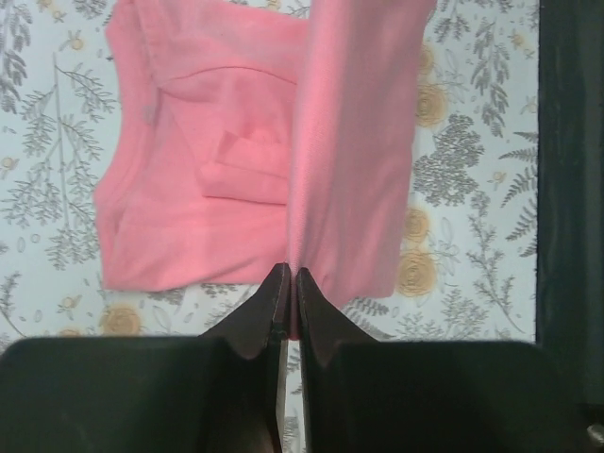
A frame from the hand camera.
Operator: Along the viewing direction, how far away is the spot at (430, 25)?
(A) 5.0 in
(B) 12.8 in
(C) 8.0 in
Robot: (B) 12.8 in
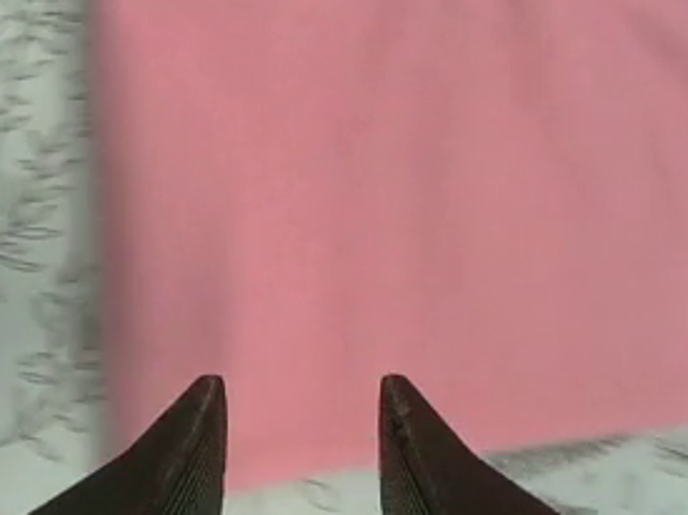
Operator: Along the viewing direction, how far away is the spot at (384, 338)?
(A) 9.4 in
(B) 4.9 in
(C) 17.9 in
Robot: (A) 9.4 in
